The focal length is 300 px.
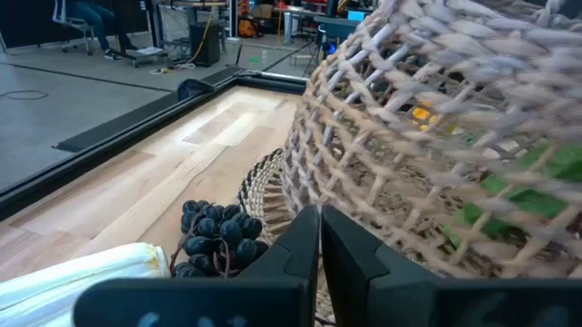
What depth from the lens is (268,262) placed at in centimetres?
6.4

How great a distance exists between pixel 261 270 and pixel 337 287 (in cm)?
3.0

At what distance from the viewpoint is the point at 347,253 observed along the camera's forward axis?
0.070 meters

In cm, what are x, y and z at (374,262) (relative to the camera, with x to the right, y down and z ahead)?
(1.7, 2.1, 6.4)

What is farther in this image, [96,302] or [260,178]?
[260,178]

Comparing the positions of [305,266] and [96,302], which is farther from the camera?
[305,266]

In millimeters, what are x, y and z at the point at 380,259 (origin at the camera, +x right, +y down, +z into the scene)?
(19, 21, 65)

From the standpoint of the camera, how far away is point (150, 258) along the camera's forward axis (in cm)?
15.7

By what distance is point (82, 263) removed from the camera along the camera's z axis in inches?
6.00

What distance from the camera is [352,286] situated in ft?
0.223

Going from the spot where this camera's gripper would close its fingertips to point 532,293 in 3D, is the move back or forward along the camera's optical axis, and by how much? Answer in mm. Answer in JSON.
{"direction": "back", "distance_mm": 75}

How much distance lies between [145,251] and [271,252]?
0.121m

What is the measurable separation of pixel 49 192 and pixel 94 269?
0.389ft

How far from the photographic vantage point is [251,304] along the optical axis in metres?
0.035

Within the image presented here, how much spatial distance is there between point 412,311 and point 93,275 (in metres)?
0.165

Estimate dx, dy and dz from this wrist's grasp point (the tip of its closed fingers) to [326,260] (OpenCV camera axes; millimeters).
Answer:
(0, 10, -18)

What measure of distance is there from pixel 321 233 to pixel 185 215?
0.423ft

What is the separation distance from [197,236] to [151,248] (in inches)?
1.05

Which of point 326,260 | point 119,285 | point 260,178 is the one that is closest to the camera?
point 119,285

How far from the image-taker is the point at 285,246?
7.1 cm

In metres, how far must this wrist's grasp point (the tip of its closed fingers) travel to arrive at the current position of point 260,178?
0.137

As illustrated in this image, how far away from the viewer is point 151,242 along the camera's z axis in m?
0.193

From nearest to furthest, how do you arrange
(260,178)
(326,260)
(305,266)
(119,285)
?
(119,285) → (305,266) → (326,260) → (260,178)

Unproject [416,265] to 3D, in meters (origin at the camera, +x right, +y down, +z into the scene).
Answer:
(0.026, 0.021, 0.062)

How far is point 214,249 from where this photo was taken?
6.91 inches

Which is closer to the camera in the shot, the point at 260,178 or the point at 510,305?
the point at 510,305
